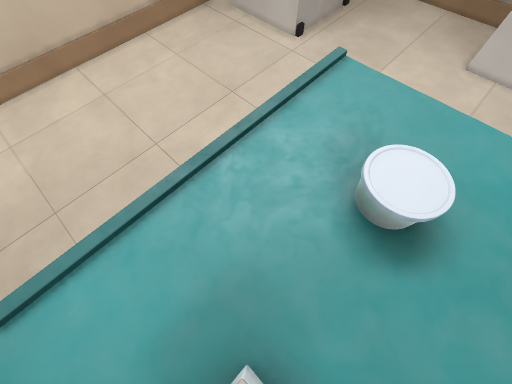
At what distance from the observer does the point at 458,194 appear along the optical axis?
31.2cm

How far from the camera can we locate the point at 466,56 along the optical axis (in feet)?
5.600

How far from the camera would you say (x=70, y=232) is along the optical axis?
1.149 metres

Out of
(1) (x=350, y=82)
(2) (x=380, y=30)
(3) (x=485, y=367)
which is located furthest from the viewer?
(2) (x=380, y=30)

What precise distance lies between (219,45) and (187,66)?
0.322 m

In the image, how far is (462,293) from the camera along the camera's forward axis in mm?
257

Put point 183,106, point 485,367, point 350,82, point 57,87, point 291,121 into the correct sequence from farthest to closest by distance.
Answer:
point 57,87
point 183,106
point 350,82
point 291,121
point 485,367

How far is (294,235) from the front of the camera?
0.956ft

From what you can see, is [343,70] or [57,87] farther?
[57,87]

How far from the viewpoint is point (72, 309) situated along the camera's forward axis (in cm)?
25.8

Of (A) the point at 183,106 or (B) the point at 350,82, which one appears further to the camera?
(A) the point at 183,106

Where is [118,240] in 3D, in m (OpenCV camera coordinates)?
(-0.166, 0.059, 0.293)

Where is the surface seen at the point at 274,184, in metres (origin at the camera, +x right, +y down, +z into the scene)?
(0.025, -0.010, 0.326)

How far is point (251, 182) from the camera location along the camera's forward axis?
328 mm

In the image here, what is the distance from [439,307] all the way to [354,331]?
94mm

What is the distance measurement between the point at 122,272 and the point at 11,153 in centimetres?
169.6

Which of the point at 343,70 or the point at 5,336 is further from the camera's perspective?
the point at 343,70

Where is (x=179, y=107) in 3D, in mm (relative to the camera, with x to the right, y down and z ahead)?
(-483, -533, 1531)

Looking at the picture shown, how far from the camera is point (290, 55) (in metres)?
1.758

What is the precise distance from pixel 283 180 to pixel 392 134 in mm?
184

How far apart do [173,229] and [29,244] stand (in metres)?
1.275

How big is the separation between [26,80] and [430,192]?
7.498 feet

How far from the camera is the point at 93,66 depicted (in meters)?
1.749
